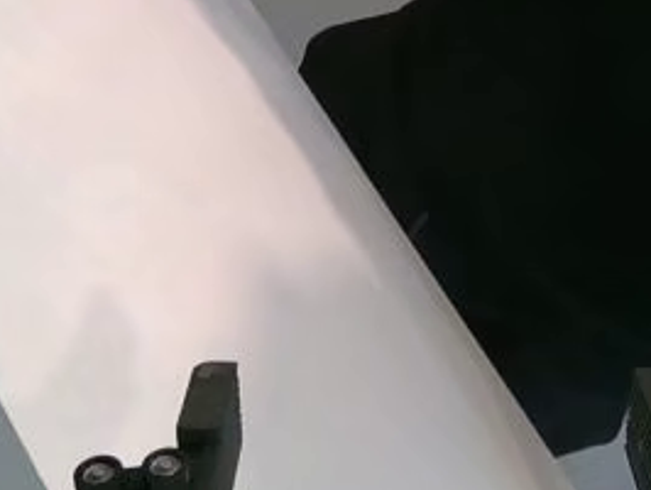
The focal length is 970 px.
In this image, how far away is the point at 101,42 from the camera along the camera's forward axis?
43.6 cm

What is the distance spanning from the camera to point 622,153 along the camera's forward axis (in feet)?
1.982

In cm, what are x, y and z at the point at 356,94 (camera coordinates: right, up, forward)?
(2.4, 11.6, 73.6)

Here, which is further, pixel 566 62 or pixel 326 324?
pixel 566 62

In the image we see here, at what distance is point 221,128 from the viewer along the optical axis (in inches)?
19.13

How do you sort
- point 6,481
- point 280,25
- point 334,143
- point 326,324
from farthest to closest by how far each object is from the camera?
point 280,25, point 334,143, point 326,324, point 6,481

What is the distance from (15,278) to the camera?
0.298m

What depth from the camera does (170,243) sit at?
1.254ft

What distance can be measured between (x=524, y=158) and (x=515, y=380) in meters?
0.182

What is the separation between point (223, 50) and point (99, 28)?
12.0 cm

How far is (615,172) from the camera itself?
61.2cm

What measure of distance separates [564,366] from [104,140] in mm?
438

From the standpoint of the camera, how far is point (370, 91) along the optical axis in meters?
0.727

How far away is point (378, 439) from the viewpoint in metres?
0.426

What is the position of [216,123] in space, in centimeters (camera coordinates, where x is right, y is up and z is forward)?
(-5.4, 6.1, 48.5)

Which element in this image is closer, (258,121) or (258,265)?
(258,265)

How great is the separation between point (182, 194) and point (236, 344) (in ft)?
0.241

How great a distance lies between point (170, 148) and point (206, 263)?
0.208 ft

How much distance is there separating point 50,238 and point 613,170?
0.402m

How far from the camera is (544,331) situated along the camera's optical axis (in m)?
0.695

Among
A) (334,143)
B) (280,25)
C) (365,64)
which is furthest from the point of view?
(280,25)

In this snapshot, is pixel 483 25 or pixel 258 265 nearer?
pixel 258 265

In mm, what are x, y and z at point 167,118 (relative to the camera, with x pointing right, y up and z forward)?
(-72, 58, 443)
